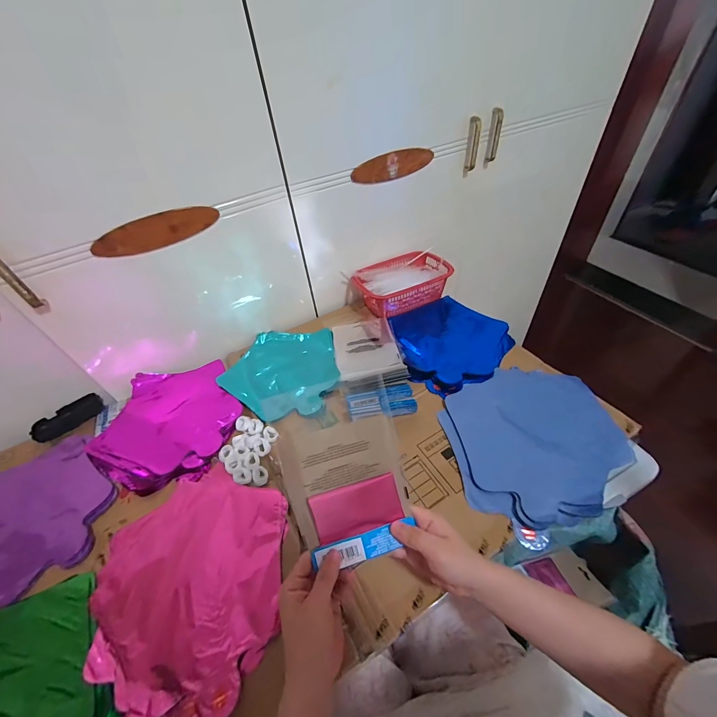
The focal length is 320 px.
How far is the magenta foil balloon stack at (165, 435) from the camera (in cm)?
57.6
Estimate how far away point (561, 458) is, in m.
0.485
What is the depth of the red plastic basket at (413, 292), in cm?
77.0
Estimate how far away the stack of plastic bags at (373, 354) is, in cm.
66.3
